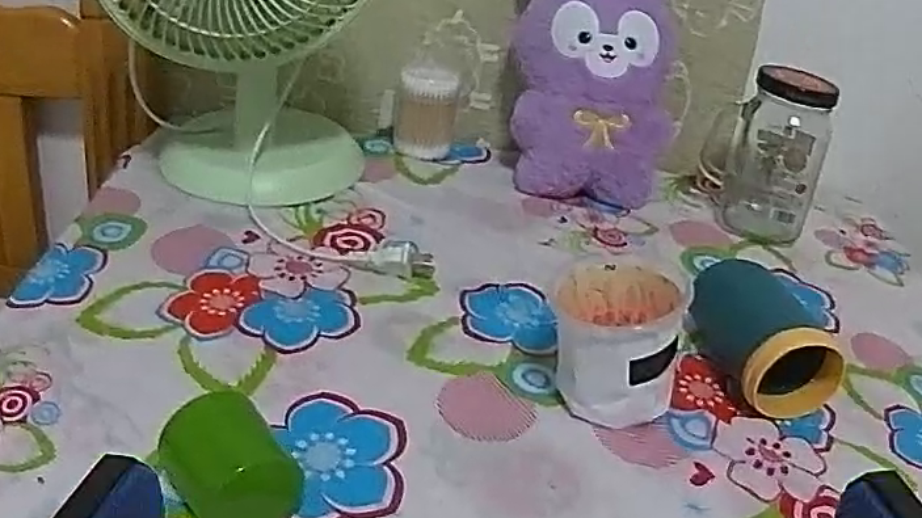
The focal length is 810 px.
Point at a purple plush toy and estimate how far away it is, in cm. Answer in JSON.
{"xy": [590, 119], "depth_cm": 66.0}
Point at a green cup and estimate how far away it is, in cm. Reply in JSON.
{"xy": [226, 463], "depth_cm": 30.7}
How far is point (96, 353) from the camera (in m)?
0.419
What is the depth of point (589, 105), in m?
0.659
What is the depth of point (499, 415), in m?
0.431
